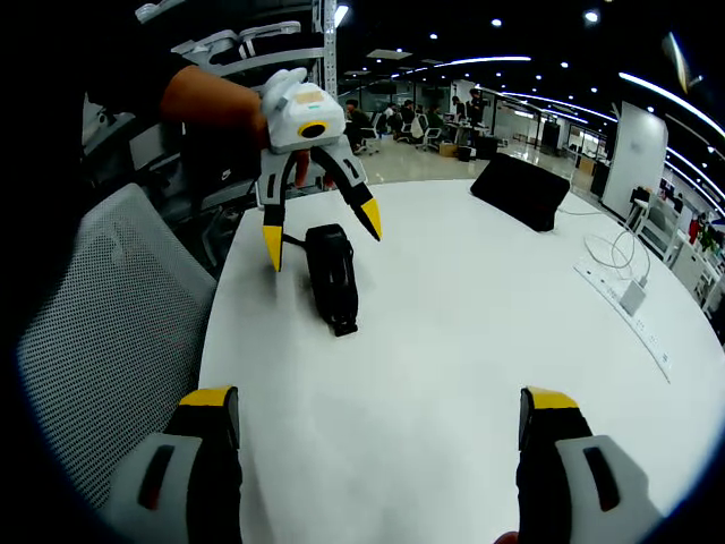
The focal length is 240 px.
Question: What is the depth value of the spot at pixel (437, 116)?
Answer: 403.7 centimetres

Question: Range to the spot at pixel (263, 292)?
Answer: 29.2 centimetres

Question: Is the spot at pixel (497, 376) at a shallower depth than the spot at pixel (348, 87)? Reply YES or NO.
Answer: YES

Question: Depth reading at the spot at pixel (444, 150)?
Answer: 389.8 centimetres

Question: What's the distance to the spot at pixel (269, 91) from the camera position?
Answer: 15.8 centimetres

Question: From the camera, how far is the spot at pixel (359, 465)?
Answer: 14.3 centimetres

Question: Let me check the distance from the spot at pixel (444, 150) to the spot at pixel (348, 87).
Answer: 284.0 centimetres

